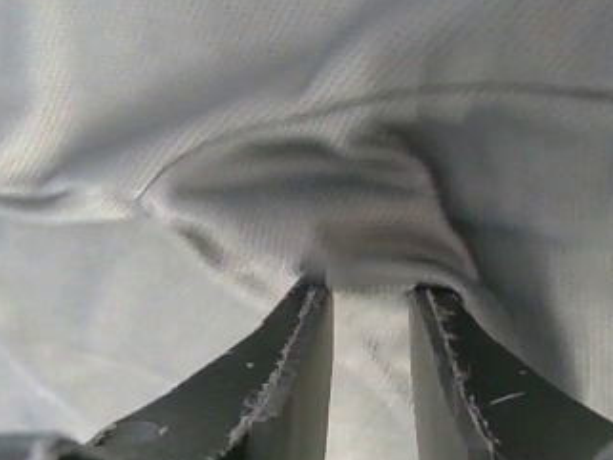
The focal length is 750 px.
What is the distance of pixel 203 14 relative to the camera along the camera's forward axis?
0.142 m

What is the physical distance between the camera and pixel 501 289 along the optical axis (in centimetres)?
14.9

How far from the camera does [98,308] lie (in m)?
0.212

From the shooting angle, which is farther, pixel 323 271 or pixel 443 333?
pixel 323 271

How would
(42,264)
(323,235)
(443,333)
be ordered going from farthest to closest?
(42,264)
(323,235)
(443,333)

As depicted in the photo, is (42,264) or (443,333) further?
(42,264)

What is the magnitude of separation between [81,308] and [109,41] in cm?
8.8

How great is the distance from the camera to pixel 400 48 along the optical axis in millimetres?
126

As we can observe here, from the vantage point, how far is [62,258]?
0.676ft

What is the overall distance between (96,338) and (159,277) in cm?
4.3

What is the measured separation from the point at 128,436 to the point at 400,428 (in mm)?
120

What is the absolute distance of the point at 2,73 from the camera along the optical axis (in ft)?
0.575

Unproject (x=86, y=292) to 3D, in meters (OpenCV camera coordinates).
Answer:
(-0.060, 0.018, 0.211)

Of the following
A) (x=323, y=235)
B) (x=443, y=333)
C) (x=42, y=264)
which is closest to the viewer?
(x=443, y=333)

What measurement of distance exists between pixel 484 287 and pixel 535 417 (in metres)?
0.068

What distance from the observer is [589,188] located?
0.130 m

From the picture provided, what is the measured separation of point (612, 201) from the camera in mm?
129

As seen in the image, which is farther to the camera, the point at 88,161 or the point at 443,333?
the point at 88,161

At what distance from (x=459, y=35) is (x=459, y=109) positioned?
1.4 cm

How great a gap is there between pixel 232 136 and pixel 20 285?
0.104m

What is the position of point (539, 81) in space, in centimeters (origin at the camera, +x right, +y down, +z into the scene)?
(3.8, -2.4, 12.1)

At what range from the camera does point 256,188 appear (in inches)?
6.07

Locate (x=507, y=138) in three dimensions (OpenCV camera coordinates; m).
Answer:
(0.036, -0.016, 0.131)
